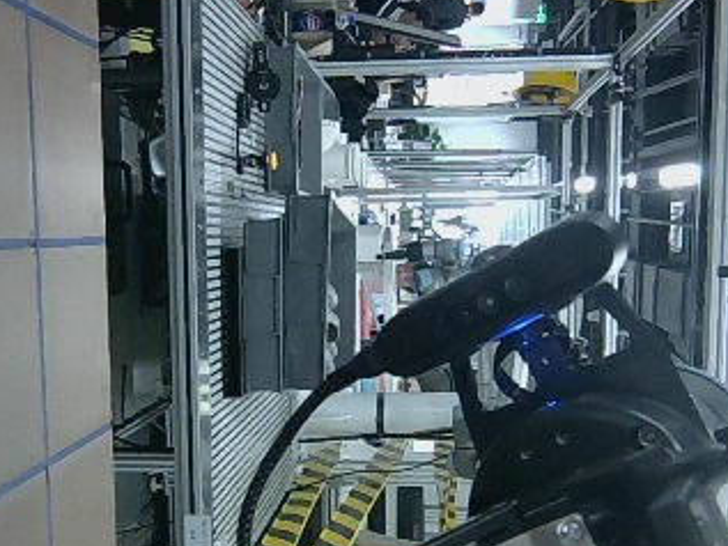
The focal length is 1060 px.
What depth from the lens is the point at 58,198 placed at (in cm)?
119.1

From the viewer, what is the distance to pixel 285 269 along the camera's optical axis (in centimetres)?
215.3

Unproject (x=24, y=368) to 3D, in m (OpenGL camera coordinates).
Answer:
(-0.350, -0.098, -1.079)

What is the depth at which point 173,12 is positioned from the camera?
191.1 cm

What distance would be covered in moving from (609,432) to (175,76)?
170.8 centimetres

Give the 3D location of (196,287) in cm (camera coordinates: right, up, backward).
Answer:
(-30.5, -2.7, -192.8)

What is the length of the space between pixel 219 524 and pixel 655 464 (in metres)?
1.87

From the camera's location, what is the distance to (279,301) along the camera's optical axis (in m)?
2.15

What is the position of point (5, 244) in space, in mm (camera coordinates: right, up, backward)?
(-352, 28, -1041)

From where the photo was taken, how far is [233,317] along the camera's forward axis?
2.15 meters

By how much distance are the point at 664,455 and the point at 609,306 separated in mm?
97

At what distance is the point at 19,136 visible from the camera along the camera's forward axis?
42.56 inches

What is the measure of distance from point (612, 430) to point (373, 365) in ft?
0.26

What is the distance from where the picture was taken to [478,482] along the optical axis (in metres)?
0.32

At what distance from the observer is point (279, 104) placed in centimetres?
246.7

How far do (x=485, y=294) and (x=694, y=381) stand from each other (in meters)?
0.12

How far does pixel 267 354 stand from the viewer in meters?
2.14
